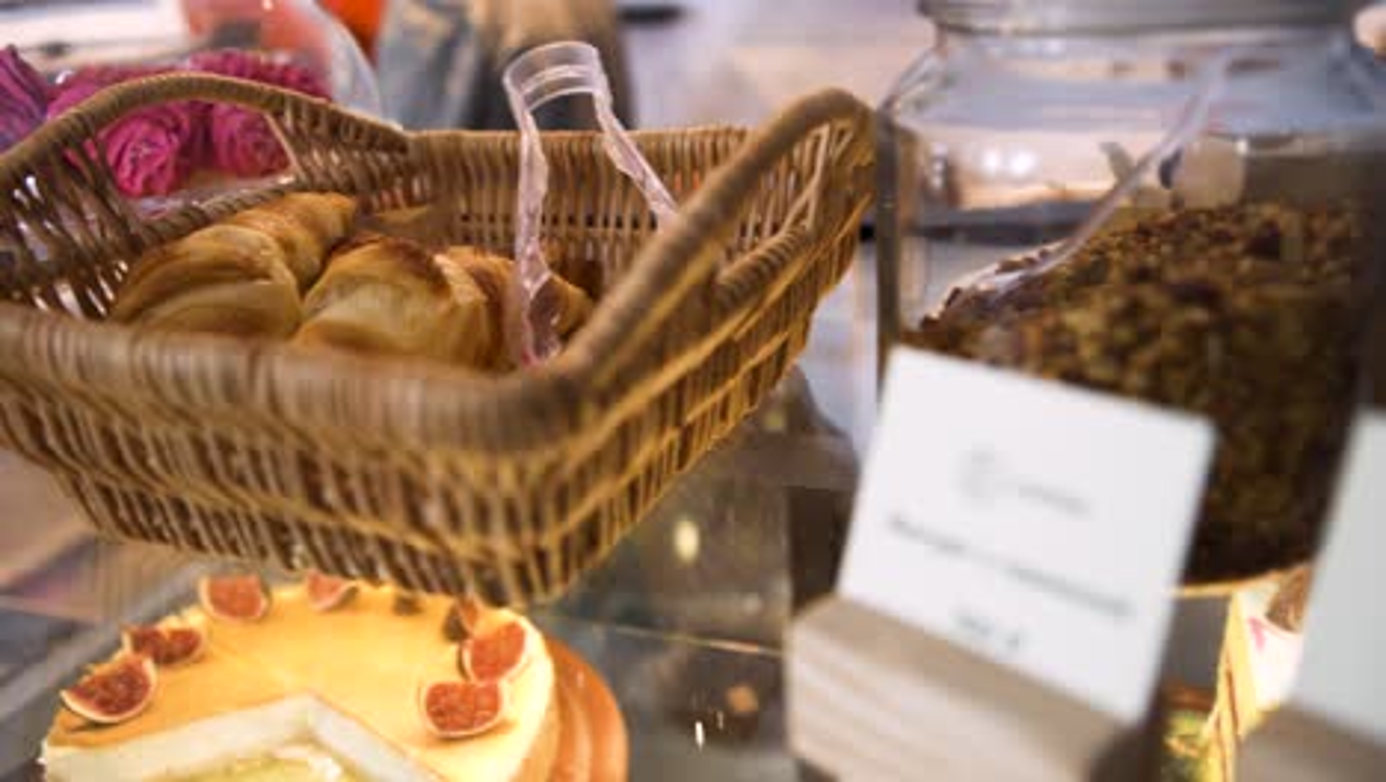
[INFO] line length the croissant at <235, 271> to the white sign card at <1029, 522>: 368 mm.
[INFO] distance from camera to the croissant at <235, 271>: 705 mm.
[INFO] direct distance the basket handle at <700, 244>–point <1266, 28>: 201 mm.
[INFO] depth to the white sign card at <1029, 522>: 496 mm.
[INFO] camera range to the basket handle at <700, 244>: 572 mm.
